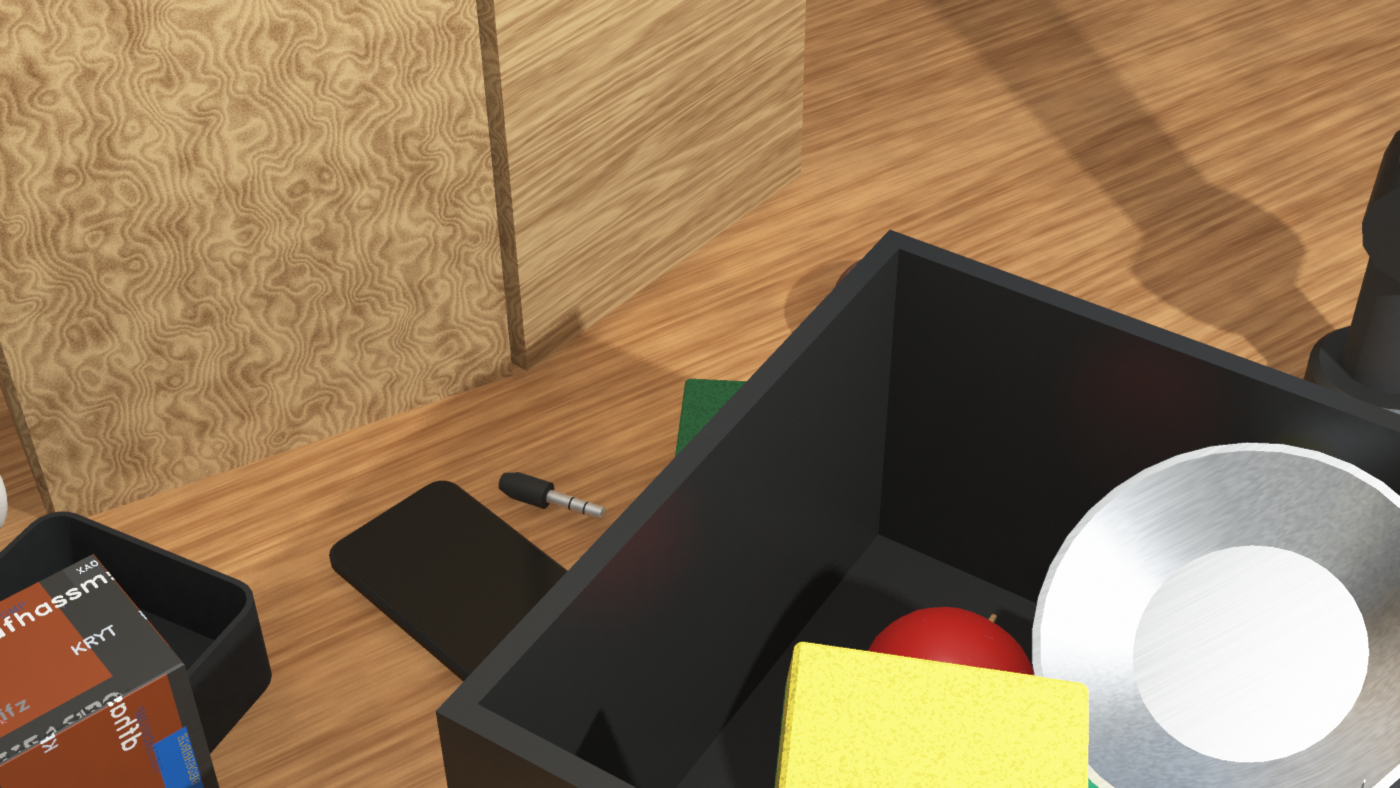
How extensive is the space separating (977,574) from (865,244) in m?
0.256

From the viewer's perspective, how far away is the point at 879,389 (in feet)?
2.759

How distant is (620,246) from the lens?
101.5cm

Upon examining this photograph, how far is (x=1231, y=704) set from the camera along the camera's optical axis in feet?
2.190

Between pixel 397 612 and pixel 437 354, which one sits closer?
pixel 397 612

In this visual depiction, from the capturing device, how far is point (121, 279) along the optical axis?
0.858 meters

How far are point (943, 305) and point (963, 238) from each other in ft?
0.945

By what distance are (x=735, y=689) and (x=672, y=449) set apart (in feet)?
0.560

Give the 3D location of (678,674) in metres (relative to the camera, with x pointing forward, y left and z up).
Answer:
(0.762, 0.008, -0.109)

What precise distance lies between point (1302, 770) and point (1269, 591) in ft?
0.219

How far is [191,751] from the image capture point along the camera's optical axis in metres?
0.686

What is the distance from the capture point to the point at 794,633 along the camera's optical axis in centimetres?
86.1

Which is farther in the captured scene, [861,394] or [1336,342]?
[1336,342]

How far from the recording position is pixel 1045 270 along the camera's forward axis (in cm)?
106.2

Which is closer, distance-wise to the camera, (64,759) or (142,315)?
(64,759)

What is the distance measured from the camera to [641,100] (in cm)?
97.4

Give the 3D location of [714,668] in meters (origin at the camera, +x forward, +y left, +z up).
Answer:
(0.792, -0.006, -0.111)

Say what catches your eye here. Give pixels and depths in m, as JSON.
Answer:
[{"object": "plug", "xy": [545, 494], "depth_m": 0.924}]
